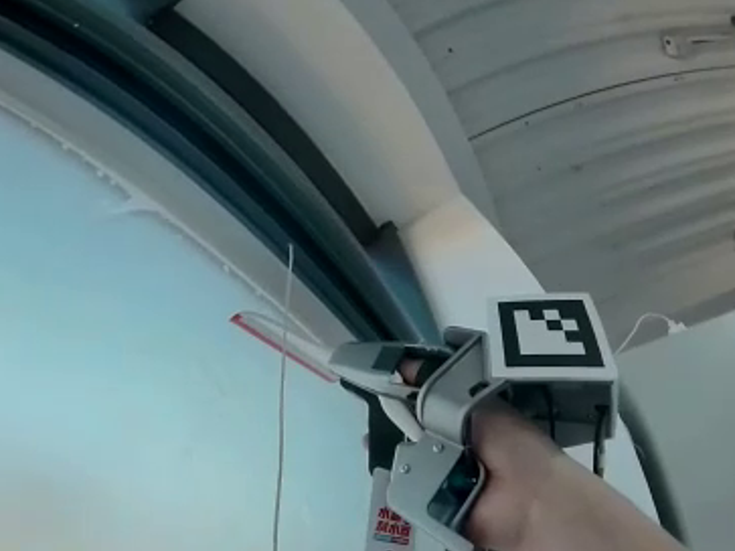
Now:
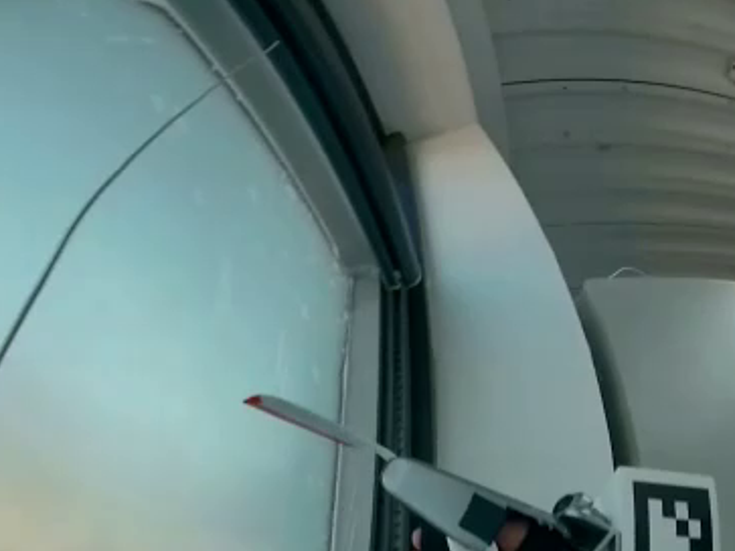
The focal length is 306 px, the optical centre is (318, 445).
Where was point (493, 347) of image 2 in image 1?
hidden
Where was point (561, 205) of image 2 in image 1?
[555, 235]
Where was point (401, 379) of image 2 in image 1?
hidden
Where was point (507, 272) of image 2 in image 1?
hidden
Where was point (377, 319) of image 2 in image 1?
hidden
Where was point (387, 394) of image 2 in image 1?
hidden
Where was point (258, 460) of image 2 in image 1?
out of view
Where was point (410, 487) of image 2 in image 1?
out of view
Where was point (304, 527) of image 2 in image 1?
out of view
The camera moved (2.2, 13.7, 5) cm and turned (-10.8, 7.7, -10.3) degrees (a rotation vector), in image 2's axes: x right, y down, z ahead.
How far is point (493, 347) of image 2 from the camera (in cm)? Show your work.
In image 1: hidden, so can't triangulate
Depth ≈ 43.3 cm
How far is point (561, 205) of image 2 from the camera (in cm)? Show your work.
In image 1: (555, 235)
Lens distortion: too large to triangulate
Depth ≈ 99.9 cm
